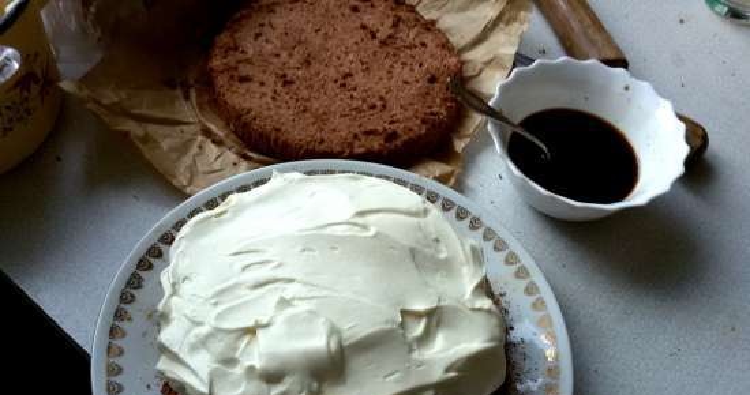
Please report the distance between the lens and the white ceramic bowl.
76.3 centimeters
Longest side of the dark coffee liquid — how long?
8.4 centimeters
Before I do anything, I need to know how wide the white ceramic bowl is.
13.1 centimeters
